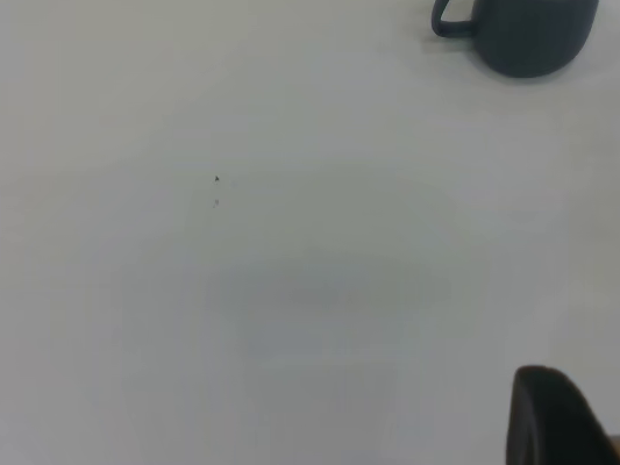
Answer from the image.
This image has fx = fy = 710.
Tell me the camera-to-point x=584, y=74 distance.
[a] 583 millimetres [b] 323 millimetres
a

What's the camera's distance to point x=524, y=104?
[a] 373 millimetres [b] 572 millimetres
b

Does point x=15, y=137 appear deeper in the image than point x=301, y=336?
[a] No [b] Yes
b

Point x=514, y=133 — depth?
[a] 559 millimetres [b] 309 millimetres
a

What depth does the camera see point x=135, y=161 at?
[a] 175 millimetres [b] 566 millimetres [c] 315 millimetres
b

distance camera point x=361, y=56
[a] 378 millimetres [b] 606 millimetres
b

